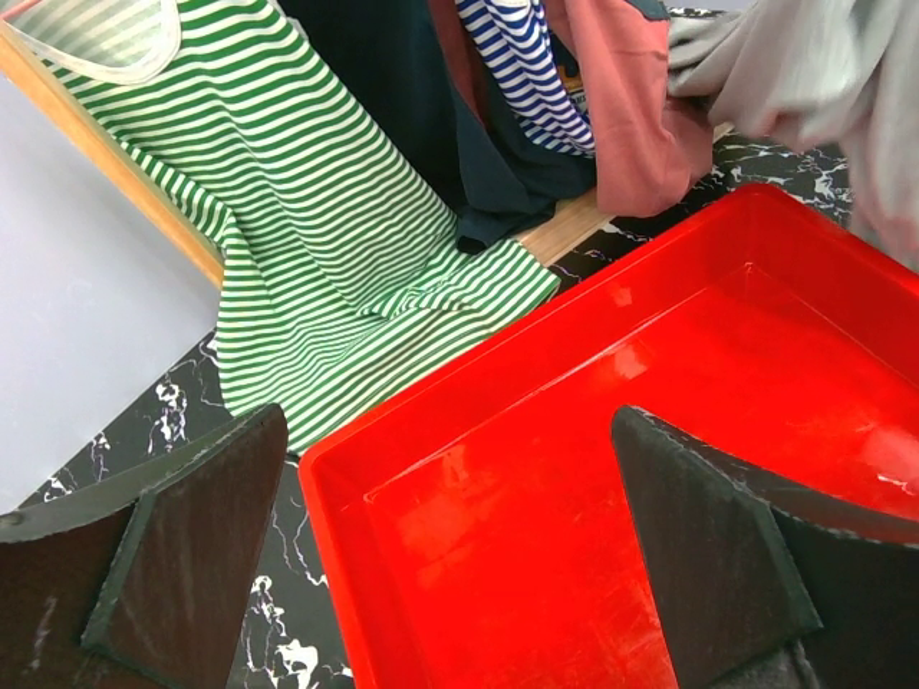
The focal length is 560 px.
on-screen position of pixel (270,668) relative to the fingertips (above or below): below
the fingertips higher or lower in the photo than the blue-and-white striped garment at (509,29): lower
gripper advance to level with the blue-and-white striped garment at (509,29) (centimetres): 29.1
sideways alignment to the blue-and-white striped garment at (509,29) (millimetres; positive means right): 29
